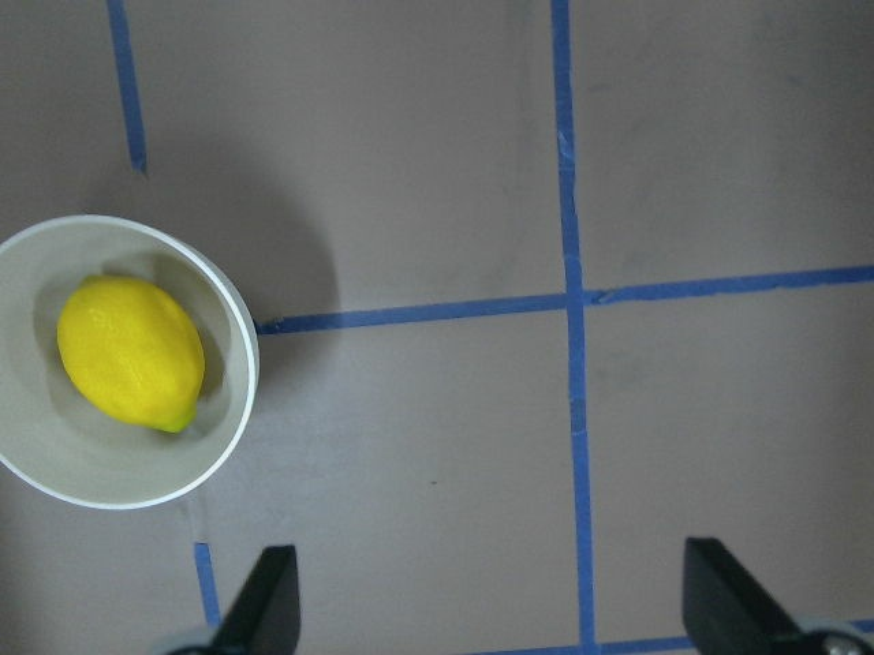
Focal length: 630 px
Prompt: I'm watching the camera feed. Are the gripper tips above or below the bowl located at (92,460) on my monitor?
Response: below

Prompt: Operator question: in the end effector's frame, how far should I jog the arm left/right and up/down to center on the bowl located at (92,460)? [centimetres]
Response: 20.7 centimetres left, then 3.4 centimetres down

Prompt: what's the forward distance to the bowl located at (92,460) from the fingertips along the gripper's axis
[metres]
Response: ~0.190 metres

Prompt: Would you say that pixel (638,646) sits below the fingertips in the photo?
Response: yes

